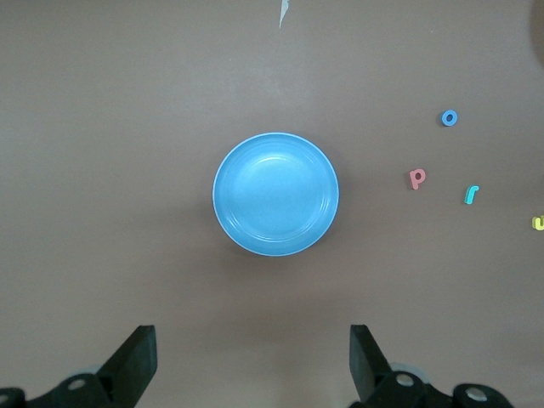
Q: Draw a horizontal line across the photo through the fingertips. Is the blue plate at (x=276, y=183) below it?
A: no
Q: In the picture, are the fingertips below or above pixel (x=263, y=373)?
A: above
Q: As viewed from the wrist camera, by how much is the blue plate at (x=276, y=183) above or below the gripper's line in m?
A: 0.069 metres up
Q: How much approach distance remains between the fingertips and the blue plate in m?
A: 0.374 metres
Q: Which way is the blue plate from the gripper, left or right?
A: right
